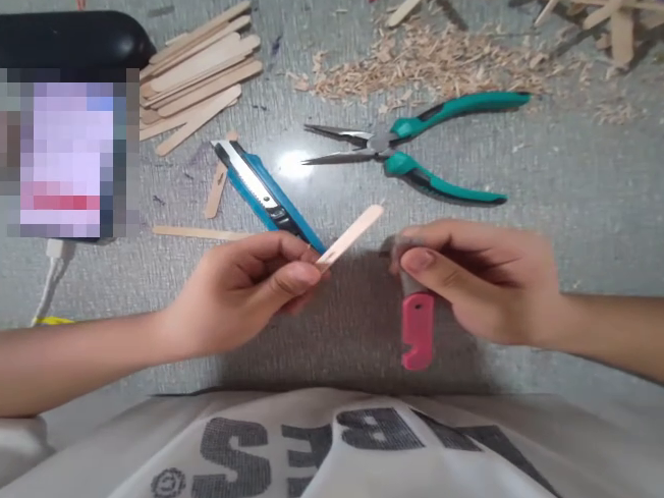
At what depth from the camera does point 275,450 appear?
191mm

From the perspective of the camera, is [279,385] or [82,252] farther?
[279,385]

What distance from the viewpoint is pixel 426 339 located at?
9.50 inches

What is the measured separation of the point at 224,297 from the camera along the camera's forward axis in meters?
0.18

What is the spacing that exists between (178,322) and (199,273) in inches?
1.68

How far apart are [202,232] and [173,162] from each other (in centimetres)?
7.7

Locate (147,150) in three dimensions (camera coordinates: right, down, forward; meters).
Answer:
(-0.148, -0.105, 0.240)

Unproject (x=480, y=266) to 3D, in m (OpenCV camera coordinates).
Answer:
(0.080, 0.013, 0.204)

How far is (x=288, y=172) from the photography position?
0.25 meters

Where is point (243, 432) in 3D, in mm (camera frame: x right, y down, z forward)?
(-56, 152, 200)

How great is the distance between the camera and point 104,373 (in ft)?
0.63

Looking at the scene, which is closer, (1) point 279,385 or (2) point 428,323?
(2) point 428,323

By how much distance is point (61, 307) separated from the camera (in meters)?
0.25

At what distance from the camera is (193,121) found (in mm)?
237

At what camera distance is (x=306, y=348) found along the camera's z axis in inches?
10.96

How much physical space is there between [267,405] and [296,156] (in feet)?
0.80

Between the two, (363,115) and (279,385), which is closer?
(363,115)

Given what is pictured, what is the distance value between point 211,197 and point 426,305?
0.19m

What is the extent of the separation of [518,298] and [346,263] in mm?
114

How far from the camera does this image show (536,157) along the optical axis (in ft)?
0.90

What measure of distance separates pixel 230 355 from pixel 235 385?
1.48 inches
